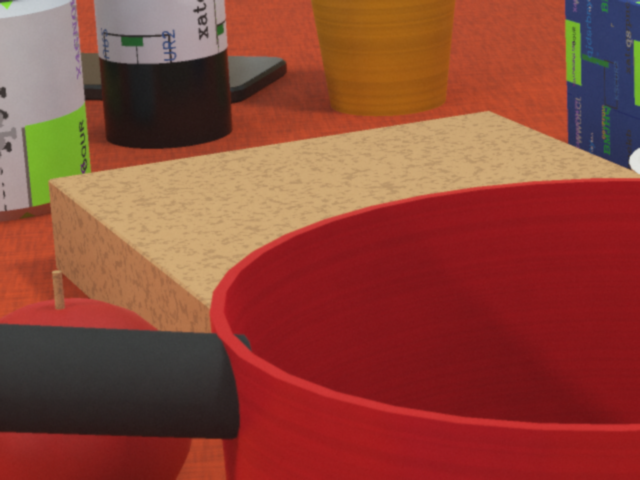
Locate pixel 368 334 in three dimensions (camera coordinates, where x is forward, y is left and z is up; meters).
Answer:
(0.533, -0.012, -0.023)

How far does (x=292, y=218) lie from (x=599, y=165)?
121 millimetres

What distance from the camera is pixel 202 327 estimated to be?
0.66 meters

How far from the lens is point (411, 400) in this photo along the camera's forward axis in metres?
0.55

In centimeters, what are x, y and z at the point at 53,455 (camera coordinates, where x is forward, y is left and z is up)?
(55.0, 6.8, -5.5)

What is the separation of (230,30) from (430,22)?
10.15 inches

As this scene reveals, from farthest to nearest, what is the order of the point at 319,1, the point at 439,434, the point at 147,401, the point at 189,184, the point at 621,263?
the point at 319,1 > the point at 189,184 > the point at 621,263 > the point at 147,401 > the point at 439,434

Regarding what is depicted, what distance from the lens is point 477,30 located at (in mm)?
1211

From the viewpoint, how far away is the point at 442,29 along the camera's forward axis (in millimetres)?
1023

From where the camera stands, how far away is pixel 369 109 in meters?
1.03

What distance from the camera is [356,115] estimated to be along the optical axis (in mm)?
1031

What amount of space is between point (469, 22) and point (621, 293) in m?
0.70

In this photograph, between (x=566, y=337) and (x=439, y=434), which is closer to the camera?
(x=439, y=434)

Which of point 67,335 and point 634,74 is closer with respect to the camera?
point 67,335

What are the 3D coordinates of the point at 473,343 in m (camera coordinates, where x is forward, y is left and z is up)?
(0.549, -0.039, -0.026)

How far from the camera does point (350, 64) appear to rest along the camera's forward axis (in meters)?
1.02

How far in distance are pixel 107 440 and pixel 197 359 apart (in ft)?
0.40

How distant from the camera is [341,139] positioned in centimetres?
84.1

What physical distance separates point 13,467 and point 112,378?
133mm

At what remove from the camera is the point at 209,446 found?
2.095ft

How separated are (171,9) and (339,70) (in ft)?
0.32

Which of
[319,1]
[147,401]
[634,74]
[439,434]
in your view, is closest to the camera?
[439,434]

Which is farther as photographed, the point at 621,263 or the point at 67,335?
the point at 621,263
